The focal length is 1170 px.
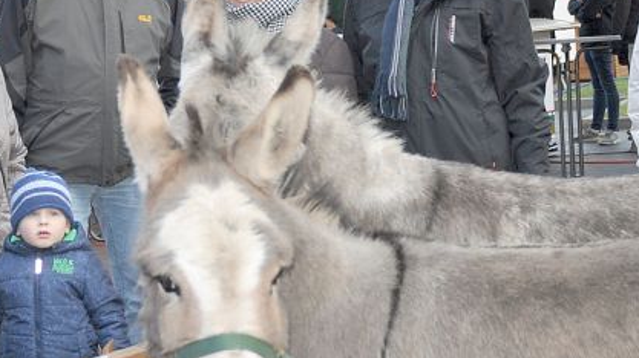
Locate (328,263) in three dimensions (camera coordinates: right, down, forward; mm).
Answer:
(23, 217, 2999)

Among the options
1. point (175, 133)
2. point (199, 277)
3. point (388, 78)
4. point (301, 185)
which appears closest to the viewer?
point (199, 277)

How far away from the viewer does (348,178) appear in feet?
13.2

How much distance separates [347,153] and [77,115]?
1795 mm

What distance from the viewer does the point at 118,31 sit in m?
5.41

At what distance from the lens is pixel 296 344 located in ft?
9.64

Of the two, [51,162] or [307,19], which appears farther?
[51,162]

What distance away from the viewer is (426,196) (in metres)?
3.99

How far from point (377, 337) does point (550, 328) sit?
0.42 m

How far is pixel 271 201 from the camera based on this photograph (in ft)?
9.52

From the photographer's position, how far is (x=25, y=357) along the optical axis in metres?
4.87

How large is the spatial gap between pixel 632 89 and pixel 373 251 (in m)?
2.93

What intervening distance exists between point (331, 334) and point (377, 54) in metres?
2.44

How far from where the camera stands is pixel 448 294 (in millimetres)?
2948

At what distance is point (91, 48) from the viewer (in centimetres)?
537

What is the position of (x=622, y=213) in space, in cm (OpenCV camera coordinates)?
(102, 12, 396)

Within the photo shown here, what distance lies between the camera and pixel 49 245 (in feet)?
15.8

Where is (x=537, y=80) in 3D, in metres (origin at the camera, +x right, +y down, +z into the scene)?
(0.92, -0.42, 4.96)

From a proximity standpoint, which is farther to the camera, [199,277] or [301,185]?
[301,185]

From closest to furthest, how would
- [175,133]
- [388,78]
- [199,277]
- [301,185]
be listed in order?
[199,277], [175,133], [301,185], [388,78]

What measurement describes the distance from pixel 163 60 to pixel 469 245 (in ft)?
8.28

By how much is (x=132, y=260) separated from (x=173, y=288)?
241mm

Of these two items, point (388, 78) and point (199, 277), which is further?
point (388, 78)
